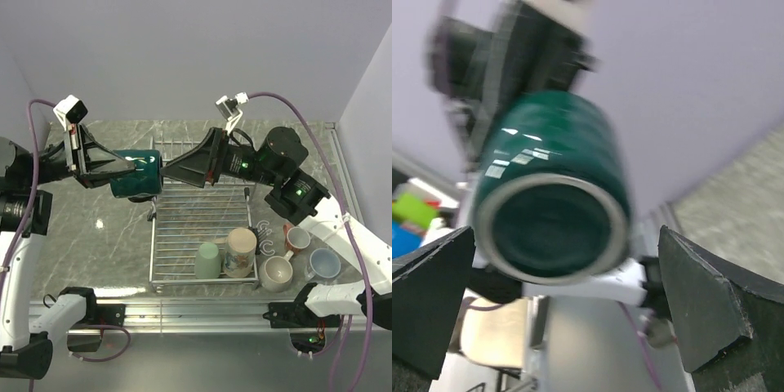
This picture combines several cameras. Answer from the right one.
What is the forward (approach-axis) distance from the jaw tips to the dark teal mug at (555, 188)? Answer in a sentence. The approach-axis offset between the TCP and the dark teal mug at (555, 188) is 0.9 cm.
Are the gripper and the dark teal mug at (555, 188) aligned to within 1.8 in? Yes.
